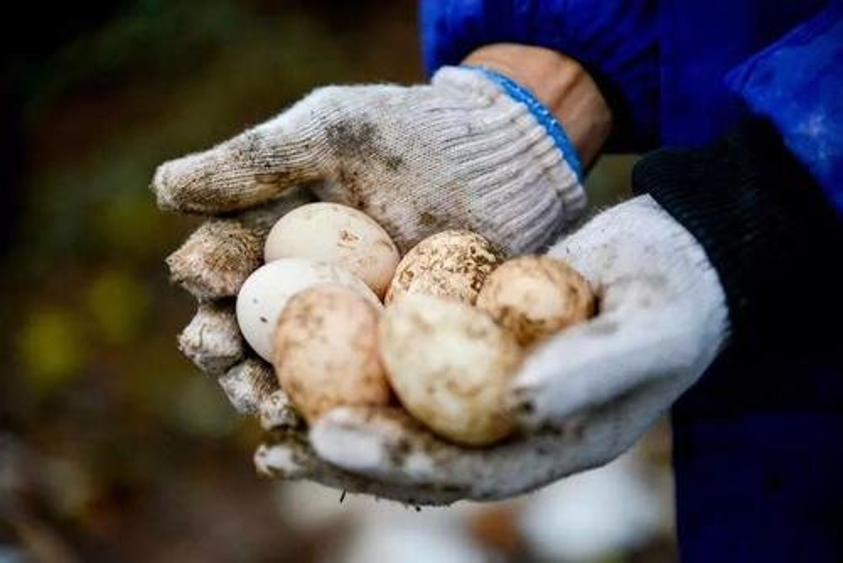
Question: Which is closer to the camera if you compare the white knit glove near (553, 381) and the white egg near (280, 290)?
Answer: The white knit glove.

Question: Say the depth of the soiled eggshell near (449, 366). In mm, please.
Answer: 564 mm.

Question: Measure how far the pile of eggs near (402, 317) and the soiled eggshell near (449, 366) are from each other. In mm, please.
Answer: 27 mm.

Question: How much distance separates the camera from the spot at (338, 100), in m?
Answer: 0.698 m.

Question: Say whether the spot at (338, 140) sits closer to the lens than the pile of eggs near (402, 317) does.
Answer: No.

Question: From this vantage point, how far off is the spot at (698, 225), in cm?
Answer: 59.0 cm.

